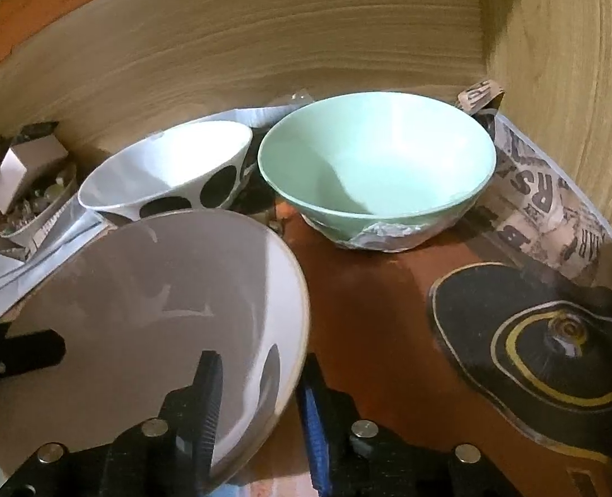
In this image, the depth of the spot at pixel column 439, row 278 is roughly 17.9 centimetres.
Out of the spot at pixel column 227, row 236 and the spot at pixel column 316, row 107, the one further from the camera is the spot at pixel column 316, row 107.
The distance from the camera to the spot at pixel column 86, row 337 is 15.5 centimetres.
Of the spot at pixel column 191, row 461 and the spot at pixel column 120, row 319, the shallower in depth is the spot at pixel column 191, row 461.
